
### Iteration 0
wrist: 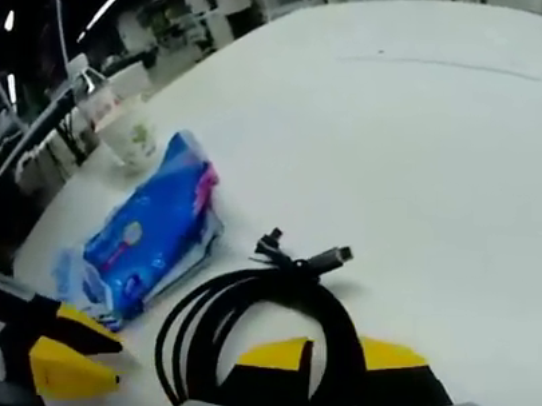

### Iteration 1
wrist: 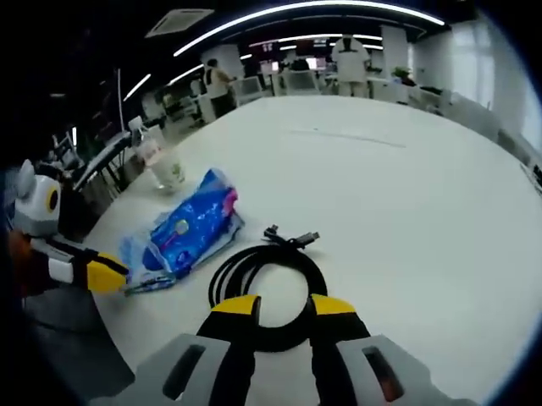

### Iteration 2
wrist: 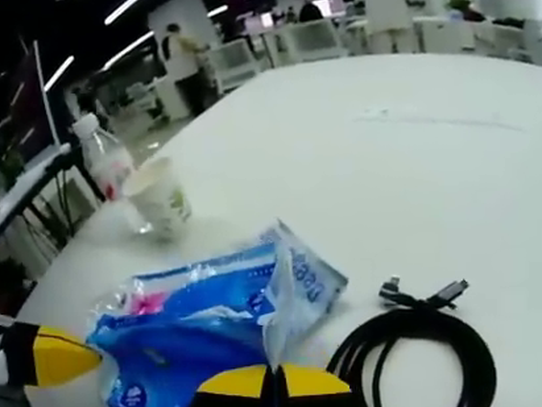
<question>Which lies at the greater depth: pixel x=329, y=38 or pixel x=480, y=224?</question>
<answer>pixel x=329, y=38</answer>
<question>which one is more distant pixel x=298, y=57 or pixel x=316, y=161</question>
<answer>pixel x=298, y=57</answer>
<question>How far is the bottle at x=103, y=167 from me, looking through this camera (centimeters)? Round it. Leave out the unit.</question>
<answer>30</answer>
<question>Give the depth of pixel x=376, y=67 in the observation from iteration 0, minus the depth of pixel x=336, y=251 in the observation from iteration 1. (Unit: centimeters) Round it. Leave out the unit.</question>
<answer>14</answer>
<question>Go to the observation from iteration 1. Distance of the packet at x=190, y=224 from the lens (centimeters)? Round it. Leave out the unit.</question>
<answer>21</answer>
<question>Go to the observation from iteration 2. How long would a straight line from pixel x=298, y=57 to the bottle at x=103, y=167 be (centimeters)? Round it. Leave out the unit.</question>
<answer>239</answer>
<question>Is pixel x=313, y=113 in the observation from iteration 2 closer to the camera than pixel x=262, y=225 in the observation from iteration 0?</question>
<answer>nope</answer>
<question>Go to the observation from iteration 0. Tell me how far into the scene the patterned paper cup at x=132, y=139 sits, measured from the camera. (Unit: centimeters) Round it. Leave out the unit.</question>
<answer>31</answer>
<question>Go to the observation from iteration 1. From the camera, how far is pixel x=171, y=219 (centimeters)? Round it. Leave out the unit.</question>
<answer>21</answer>
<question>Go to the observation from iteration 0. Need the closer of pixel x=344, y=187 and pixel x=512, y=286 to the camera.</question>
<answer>pixel x=512, y=286</answer>
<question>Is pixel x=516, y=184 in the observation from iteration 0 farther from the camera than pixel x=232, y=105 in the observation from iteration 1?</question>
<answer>nope</answer>
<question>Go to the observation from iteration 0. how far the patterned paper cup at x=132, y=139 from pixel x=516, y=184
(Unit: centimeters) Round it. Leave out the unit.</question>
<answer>38</answer>
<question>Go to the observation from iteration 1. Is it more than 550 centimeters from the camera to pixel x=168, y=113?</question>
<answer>nope</answer>
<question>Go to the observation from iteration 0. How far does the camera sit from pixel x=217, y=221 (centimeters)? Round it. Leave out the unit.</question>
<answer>18</answer>
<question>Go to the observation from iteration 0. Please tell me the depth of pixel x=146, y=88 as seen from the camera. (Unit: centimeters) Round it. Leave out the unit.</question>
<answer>174</answer>
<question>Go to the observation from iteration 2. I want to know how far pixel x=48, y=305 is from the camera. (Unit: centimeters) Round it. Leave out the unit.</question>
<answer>31</answer>
